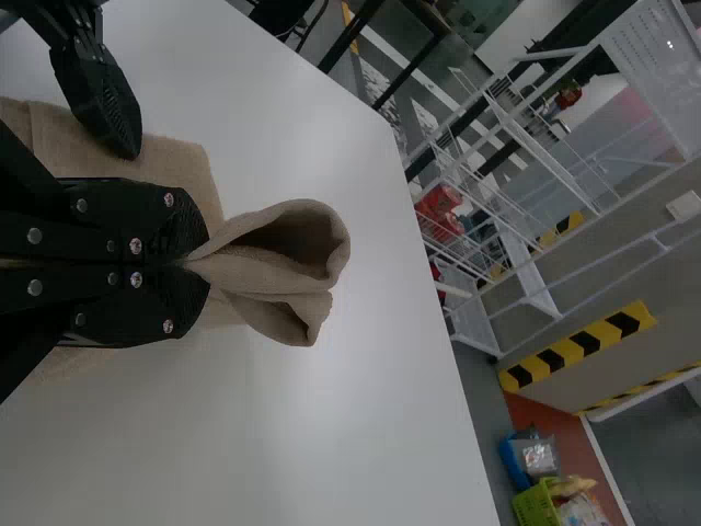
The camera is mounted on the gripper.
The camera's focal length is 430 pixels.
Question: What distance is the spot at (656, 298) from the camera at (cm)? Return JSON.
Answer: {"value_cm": 187.1}

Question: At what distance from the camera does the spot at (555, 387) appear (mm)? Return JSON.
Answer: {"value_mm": 2323}

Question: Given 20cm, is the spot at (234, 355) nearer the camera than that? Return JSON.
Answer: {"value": false}

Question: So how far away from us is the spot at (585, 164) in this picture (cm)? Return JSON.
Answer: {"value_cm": 212.0}

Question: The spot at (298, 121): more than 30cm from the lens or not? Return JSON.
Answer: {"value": true}

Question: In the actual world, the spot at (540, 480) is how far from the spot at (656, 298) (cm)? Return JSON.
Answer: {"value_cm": 93.3}

